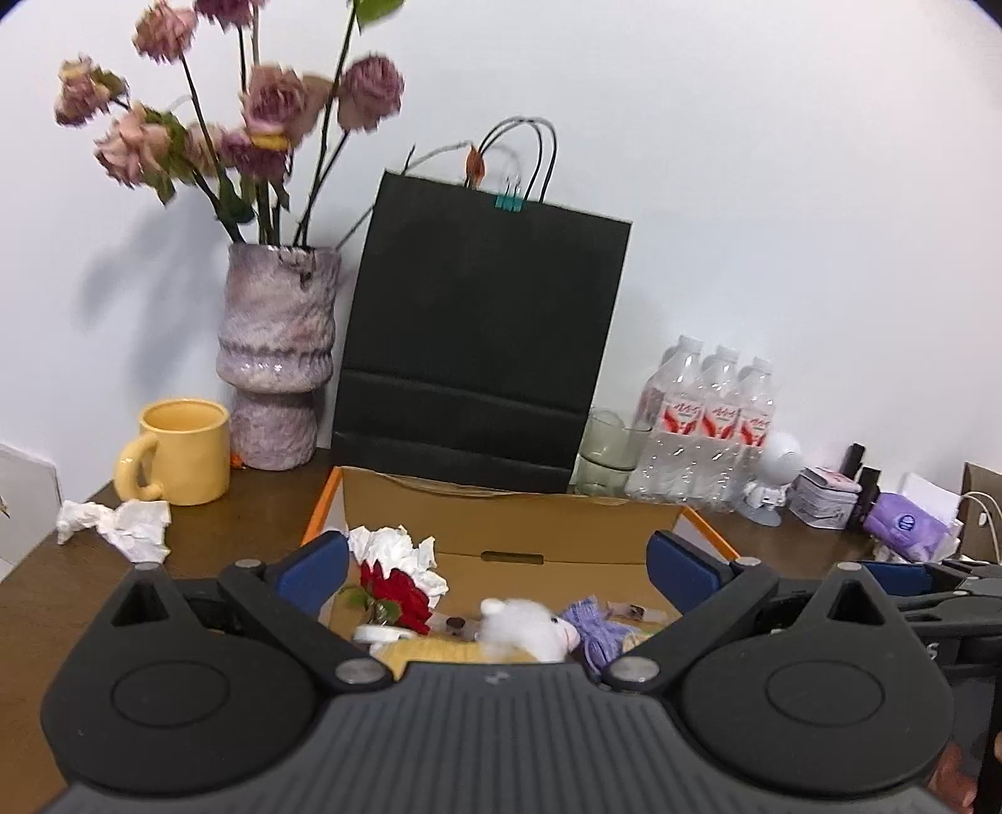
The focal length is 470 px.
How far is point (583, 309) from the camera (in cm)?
44.1
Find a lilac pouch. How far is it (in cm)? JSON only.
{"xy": [592, 627], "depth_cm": 28.7}
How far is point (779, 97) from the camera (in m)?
0.47
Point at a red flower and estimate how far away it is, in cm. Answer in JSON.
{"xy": [398, 595], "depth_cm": 26.2}
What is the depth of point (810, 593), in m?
0.08
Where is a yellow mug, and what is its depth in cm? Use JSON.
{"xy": [179, 451], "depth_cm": 34.4}
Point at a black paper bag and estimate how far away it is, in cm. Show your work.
Position in the image: (483, 339)
Opposite edges: (350, 314), (600, 367)
Span in pixels = sqrt((600 - 350)^2 + (367 - 314)^2) = 256 px
Actual span ≈ 24.9 cm
Distance = focal length * actual span / span in pixels = 470 * 24.9 / 256 = 45.7 cm
